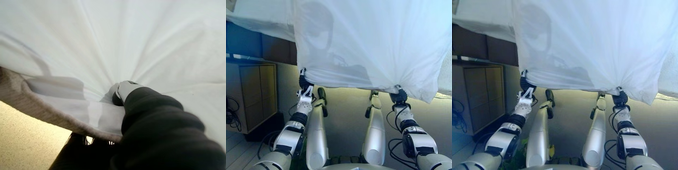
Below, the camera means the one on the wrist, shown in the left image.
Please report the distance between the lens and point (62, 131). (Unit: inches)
Roughly 14.9 inches.

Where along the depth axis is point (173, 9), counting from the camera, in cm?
Close to 15.5 centimetres.

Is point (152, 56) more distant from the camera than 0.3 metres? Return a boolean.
false

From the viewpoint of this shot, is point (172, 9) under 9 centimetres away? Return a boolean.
false

